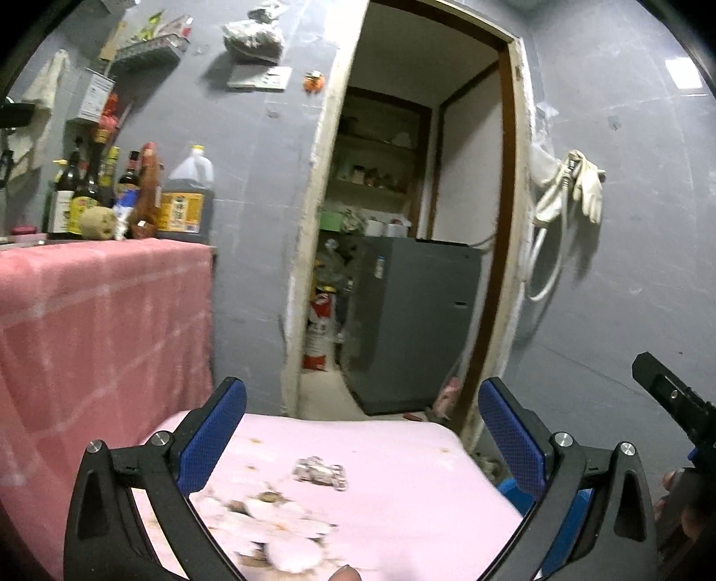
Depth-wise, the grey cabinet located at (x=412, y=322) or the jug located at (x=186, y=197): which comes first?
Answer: The nearer one is the jug.
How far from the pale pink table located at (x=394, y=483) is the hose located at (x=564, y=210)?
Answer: Best guess: 89.2 centimetres.
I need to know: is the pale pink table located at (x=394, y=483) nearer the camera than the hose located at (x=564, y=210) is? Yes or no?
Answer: yes
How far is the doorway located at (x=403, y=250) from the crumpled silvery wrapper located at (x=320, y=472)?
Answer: roughly 97.1 centimetres
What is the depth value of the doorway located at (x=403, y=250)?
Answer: Roughly 112.5 centimetres.
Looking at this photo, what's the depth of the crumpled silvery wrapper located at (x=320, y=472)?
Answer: That's 27.5 centimetres.
